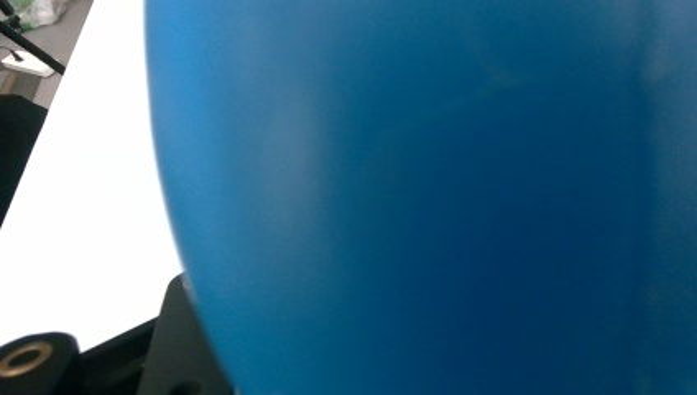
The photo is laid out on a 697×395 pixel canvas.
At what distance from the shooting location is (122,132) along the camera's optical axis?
249 mm

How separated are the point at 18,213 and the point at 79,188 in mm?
33

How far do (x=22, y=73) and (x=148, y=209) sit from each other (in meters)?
1.729

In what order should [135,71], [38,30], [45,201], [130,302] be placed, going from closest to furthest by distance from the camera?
1. [130,302]
2. [45,201]
3. [135,71]
4. [38,30]

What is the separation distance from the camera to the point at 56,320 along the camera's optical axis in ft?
0.558

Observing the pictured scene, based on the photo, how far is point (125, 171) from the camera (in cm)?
22.7

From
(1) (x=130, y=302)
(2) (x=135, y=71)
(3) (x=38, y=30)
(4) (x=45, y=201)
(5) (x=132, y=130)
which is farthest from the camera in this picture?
(3) (x=38, y=30)

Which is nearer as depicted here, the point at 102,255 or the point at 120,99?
the point at 102,255

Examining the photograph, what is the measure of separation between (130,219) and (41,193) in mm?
66

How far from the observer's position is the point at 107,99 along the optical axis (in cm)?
27.2

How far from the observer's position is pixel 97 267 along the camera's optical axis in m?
0.187

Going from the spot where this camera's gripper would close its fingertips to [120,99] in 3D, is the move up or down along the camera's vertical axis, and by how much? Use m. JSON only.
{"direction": "up", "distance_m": 0.081}

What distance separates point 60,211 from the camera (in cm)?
20.9

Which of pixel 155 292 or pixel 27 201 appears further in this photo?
pixel 27 201

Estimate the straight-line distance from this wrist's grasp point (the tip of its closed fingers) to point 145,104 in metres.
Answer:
0.237

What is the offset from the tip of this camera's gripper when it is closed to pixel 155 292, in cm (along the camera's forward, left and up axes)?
(6.5, 10.5, -4.1)

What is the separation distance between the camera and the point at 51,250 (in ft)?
0.634

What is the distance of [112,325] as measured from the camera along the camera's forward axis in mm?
168

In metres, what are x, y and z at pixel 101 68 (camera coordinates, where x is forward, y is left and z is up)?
(0.298, 0.207, 0.108)

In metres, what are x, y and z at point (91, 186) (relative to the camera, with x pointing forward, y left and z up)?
(0.220, 0.159, 0.006)

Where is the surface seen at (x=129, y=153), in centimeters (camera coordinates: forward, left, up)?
(23.7, 14.6, 2.9)

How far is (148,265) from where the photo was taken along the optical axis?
0.187 m

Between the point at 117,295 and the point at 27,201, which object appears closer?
the point at 117,295

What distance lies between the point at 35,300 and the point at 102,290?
32mm

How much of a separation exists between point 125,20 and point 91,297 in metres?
0.294

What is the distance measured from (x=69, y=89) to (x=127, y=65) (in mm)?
47
